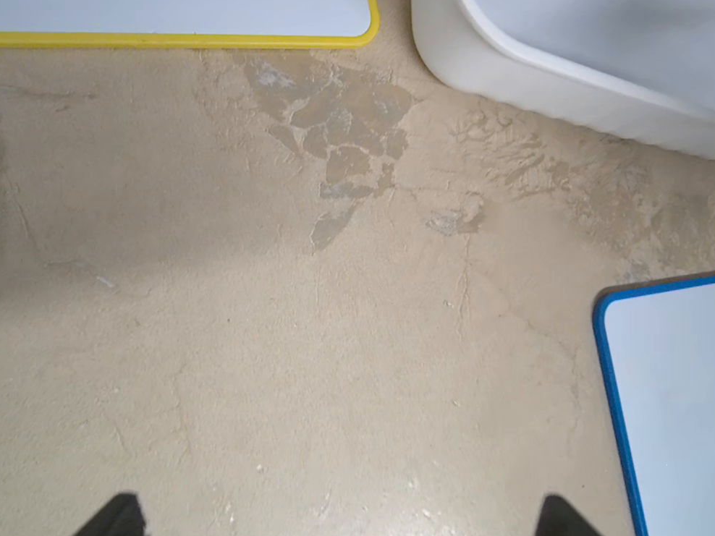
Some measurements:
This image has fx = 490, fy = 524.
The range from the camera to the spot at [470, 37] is 0.259 m.
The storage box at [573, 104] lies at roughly 0.308 m from the camera.
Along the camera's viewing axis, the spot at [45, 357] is 0.217 m out.
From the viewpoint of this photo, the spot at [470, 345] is 0.295 m away.
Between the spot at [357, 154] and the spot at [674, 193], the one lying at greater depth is the spot at [674, 193].
